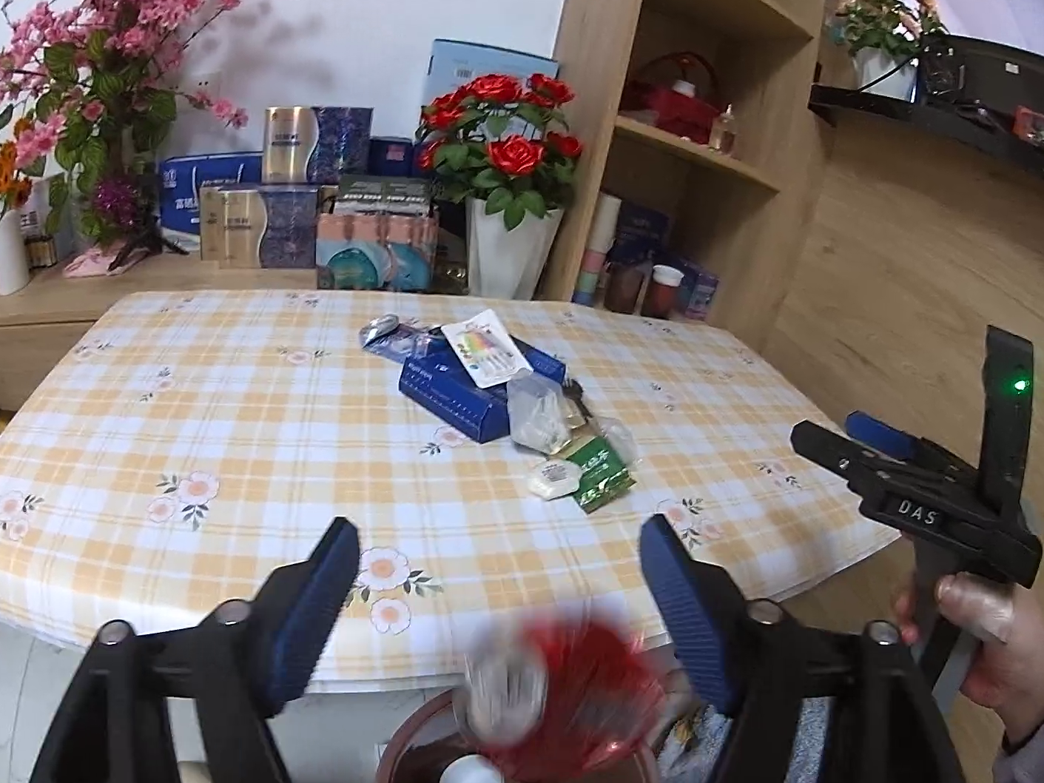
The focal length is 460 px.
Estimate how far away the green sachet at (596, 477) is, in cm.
43.0
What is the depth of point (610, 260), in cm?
106.1
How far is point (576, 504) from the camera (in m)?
0.390
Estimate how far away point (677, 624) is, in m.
0.081
